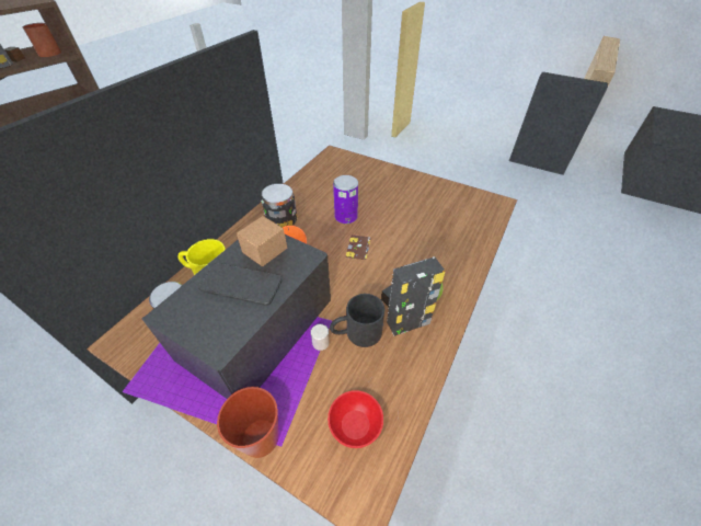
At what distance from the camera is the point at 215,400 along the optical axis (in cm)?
66.2

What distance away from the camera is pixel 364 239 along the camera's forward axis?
3.147 ft

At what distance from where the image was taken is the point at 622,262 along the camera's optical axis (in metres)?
1.726

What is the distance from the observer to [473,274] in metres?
0.874

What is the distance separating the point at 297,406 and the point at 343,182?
55.4cm

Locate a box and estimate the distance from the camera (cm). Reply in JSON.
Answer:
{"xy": [414, 295], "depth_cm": 66.9}

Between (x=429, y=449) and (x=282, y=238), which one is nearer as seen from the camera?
(x=282, y=238)

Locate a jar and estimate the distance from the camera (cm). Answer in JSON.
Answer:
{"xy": [279, 205], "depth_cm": 92.8}

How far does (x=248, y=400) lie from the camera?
0.588 meters

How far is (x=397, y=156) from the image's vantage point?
2394 millimetres

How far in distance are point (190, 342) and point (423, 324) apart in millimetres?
460

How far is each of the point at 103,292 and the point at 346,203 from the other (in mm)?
736

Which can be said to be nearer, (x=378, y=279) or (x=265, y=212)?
(x=378, y=279)

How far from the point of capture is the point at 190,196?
1.159 metres

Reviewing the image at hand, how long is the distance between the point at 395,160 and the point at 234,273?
1903 mm

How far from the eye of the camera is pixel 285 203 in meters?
0.931

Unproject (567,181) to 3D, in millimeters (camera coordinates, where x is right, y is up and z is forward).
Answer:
(1339, 503, 2189)

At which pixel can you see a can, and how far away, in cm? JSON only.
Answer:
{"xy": [345, 198], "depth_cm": 93.4}

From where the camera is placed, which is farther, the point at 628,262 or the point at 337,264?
the point at 628,262

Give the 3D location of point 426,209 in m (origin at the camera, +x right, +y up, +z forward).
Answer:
(0.224, 0.156, 1.045)
